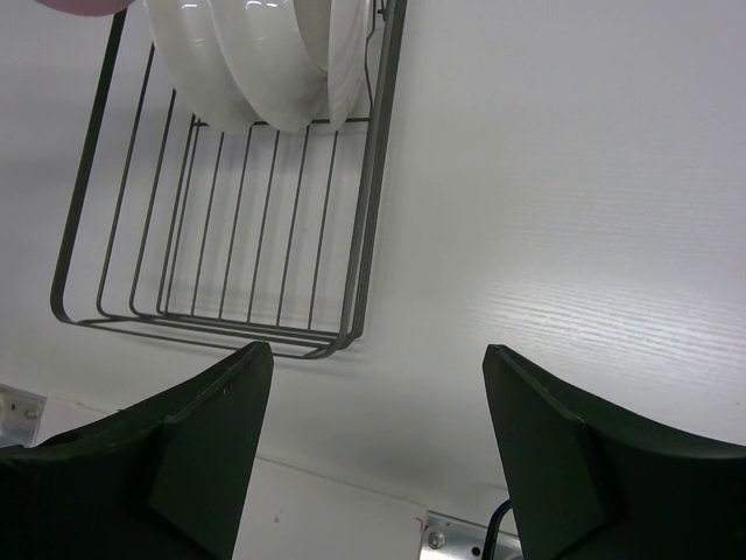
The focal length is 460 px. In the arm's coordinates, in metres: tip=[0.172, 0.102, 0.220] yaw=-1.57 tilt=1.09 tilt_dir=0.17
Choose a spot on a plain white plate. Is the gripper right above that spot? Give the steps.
Plain white plate: at (345, 75)
Going straight down, the gripper lands at: (464, 369)
Gap right in the picture ≈ -0.063 m
Gap up in the picture ≈ 0.205 m
Picture right, in the arm's axes = (cos(yaw), sin(yaw)) = (cos(-1.57), sin(-1.57)) = (0.001, -1.000)
Picture up, in the arm's axes = (-sin(yaw), cos(yaw)) = (1.000, 0.001)
Move = gap right × picture right + gap up × picture up = -0.063 × (0.001, -1.000) + 0.205 × (1.000, 0.001) = (0.205, 0.063) m
Target = tip + move = (0.172, 0.102) + (0.205, 0.063) = (0.377, 0.165) m
Length of the move = √(0.205² + 0.063²) = 0.214 m
Lined up (within 0.02 m)? 0.214 ≥ 0.02, so no
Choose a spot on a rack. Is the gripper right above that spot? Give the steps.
Rack: at (241, 242)
Going straight down, the gripper lands at: (464, 369)
Gap right in the picture ≈ -0.207 m
Gap up in the picture ≈ 0.123 m
Picture right, in the arm's axes = (cos(yaw), sin(yaw)) = (cos(-1.57), sin(-1.57)) = (0.001, -1.000)
Picture up, in the arm's axes = (-sin(yaw), cos(yaw)) = (1.000, 0.001)
Move = gap right × picture right + gap up × picture up = -0.207 × (0.001, -1.000) + 0.123 × (1.000, 0.001) = (0.123, 0.207) m
Target = tip + move = (0.172, 0.102) + (0.123, 0.207) = (0.295, 0.309) m
Length of the move = √(0.123² + 0.207²) = 0.241 m
Lined up (within 0.02 m)? 0.241 ≥ 0.02, so no
